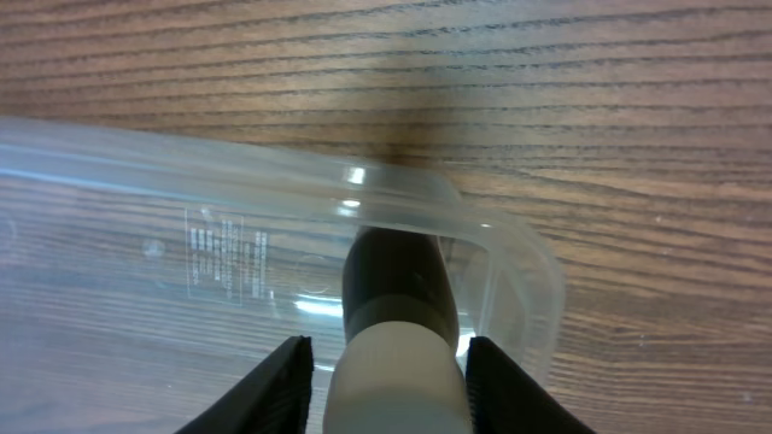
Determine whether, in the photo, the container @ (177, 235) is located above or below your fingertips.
Above.
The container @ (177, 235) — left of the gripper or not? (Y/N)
Y.
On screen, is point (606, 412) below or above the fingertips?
Below.
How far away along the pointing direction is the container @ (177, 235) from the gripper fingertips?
Approx. 10.2 centimetres.
